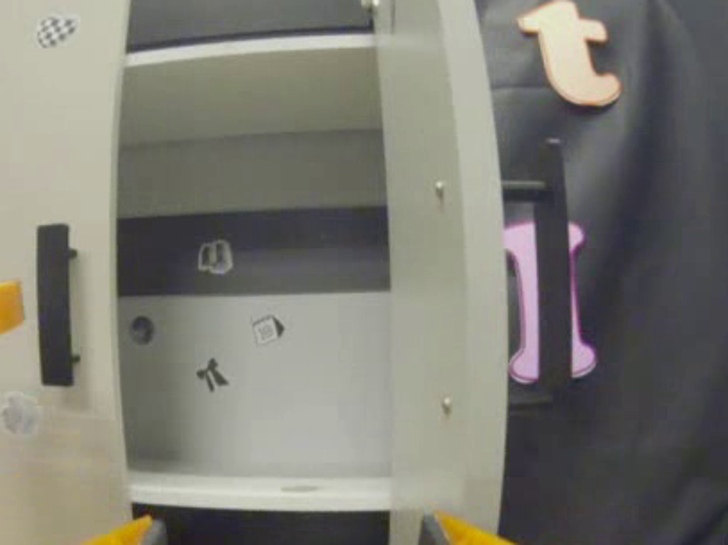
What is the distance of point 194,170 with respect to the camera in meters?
0.735

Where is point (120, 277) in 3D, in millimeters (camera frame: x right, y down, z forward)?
(-332, 6, 735)

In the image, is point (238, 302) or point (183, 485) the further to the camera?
point (238, 302)

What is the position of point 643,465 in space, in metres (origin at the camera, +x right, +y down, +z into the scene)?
(0.552, 0.405, 0.956)

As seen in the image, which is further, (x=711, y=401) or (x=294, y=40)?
(x=711, y=401)

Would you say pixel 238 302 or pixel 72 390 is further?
pixel 238 302

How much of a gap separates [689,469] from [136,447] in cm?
101.8

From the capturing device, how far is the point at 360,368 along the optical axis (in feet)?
2.388

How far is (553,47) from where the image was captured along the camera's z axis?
3.460 feet

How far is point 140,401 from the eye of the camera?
722 mm

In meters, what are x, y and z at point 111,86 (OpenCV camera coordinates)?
(-0.218, -0.193, 0.451)

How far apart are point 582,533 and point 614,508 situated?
0.271 ft

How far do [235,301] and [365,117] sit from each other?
0.316 meters

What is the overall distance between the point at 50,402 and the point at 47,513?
0.127 meters

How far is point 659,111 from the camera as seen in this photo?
1.030 meters

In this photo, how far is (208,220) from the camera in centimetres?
74.0

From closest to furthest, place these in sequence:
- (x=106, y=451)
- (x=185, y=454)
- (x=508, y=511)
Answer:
1. (x=106, y=451)
2. (x=185, y=454)
3. (x=508, y=511)

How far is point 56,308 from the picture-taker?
1.318 ft

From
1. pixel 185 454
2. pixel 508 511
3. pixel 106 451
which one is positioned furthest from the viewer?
pixel 508 511

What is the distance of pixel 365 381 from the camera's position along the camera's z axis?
72.6 centimetres

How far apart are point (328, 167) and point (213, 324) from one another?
280mm

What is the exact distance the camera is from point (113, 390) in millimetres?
434

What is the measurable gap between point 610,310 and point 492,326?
0.889m
